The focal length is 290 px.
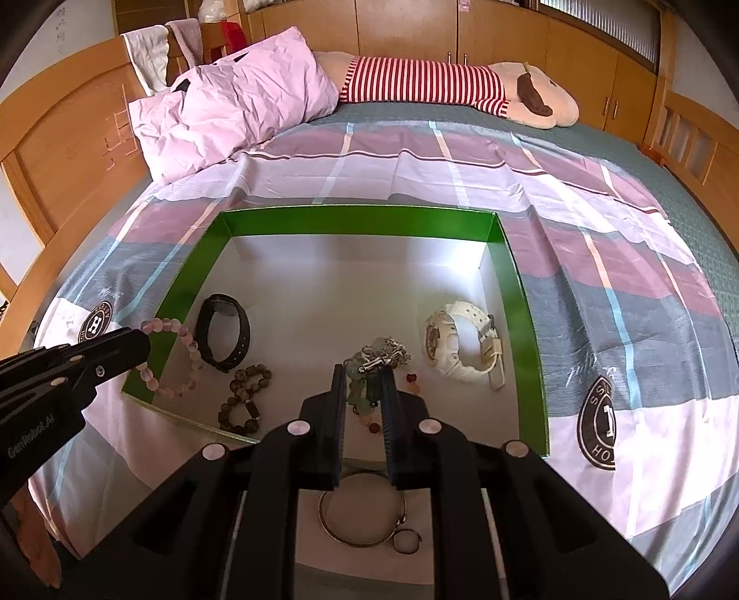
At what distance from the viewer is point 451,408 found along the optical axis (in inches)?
7.83

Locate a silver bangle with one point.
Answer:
(360, 521)

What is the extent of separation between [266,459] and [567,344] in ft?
0.877

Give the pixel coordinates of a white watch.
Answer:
[461, 346]

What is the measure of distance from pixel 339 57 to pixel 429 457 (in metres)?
1.071

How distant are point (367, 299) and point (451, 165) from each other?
0.329m

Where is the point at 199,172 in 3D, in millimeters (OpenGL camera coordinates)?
(-370, 290, -513)

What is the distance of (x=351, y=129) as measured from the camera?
0.562 meters

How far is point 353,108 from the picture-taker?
0.727 metres

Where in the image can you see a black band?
(223,332)

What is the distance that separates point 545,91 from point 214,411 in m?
1.102

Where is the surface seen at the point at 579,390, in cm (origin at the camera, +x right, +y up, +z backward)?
(18.7, -7.8, -18.7)

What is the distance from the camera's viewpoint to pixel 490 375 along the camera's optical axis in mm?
208

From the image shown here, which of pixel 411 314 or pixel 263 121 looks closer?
pixel 411 314

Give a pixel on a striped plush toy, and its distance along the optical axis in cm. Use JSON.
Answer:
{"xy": [439, 87], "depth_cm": 69.4}

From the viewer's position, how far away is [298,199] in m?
0.392

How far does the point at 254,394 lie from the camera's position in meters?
0.215

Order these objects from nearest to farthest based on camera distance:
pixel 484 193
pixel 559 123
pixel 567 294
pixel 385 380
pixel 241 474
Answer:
1. pixel 241 474
2. pixel 385 380
3. pixel 567 294
4. pixel 484 193
5. pixel 559 123

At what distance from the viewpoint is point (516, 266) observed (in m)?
0.188

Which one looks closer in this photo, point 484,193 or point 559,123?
point 484,193

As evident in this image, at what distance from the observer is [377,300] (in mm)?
267

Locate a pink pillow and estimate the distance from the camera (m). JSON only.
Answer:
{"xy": [231, 105], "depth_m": 0.471}

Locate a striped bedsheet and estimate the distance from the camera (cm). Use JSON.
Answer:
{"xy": [599, 286], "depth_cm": 25.7}
